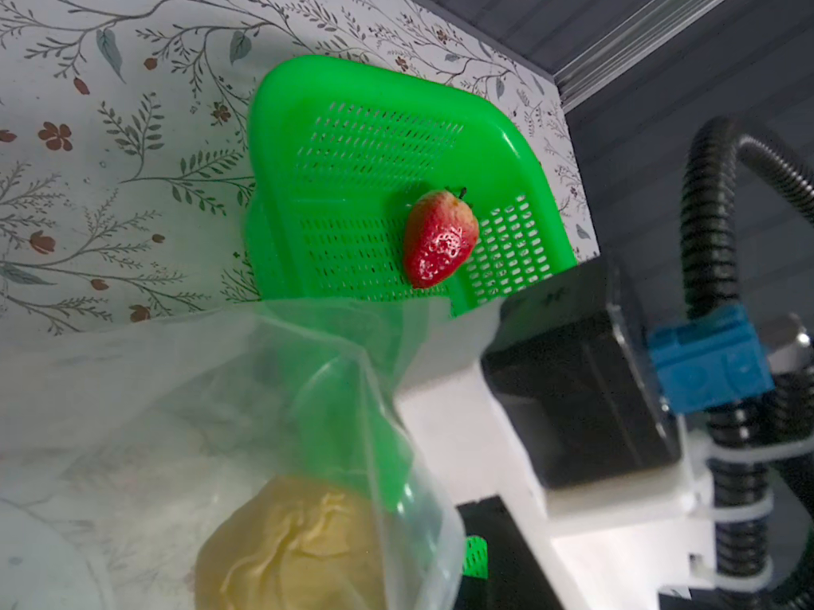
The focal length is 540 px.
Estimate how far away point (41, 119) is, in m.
0.29
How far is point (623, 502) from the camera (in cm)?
9.2
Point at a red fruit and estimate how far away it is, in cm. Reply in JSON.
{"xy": [439, 228], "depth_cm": 41.6}
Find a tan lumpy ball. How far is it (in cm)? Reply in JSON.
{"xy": [290, 563], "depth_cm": 11.1}
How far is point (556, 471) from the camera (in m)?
0.10
